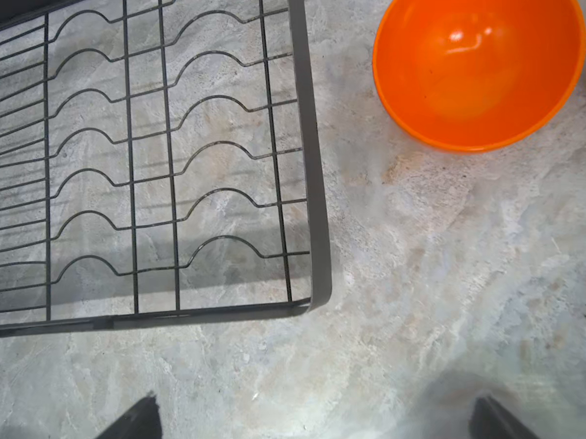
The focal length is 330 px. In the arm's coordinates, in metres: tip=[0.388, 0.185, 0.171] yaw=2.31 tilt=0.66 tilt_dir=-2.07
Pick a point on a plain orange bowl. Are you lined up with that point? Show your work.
Plain orange bowl: at (480, 43)
Where the gripper would land, going straight down: (363, 333)
Gap right in the image ≈ 0.084 m
Gap up in the image ≈ 0.178 m
Image right, in the arm's axes = (cos(yaw), sin(yaw)) = (cos(2.31), sin(2.31)) = (-0.674, 0.739)
Image up, in the arm's axes = (-sin(yaw), cos(yaw)) = (-0.739, -0.674)
Move = gap right * image right + gap up * image up = 0.084 * (-0.674, 0.739) + 0.178 * (-0.739, -0.674) = (-0.188, -0.058) m
Goal = tip + move = (0.388, 0.185) + (-0.188, -0.058) = (0.200, 0.127) m
Distance to move = sqrt((-0.188)^2 + (-0.058)^2) = 0.197 m
Lined up (within 0.02 m)? 0.197 >= 0.02, so no
